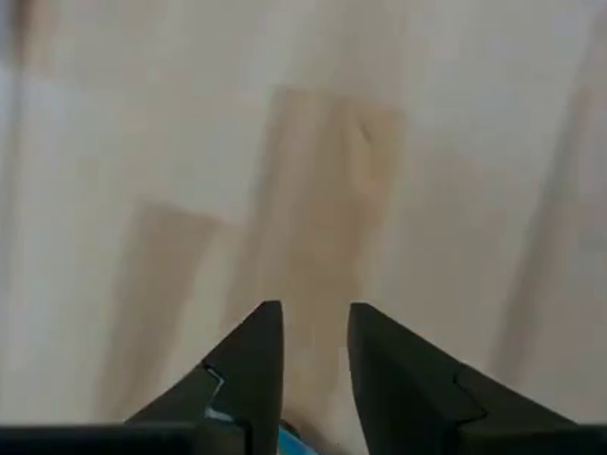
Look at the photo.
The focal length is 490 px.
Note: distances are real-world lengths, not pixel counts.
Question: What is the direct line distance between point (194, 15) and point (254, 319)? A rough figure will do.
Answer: 5 inches

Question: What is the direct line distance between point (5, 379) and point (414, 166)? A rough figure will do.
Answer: 8 inches

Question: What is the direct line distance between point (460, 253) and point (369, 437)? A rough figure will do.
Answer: 4 inches

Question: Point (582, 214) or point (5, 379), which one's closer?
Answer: point (582, 214)

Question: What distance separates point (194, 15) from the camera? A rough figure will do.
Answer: 7 inches

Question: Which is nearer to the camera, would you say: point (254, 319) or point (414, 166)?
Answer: point (254, 319)

